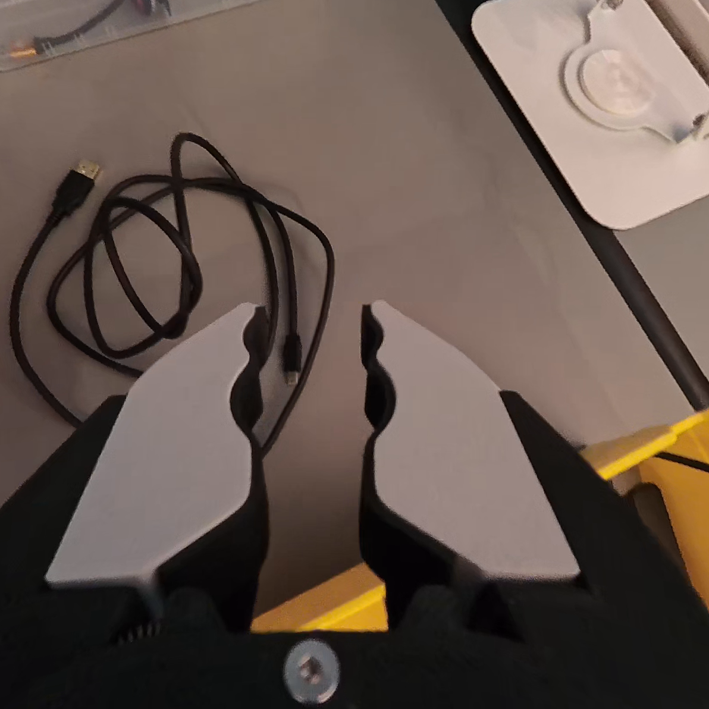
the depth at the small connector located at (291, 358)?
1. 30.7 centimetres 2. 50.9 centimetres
1
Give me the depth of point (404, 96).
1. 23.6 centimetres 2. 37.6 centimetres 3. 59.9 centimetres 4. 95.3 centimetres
2
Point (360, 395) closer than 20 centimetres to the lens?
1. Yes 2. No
2
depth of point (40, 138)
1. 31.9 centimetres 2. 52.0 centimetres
1
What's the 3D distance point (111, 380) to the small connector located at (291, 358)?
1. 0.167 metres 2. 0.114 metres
2
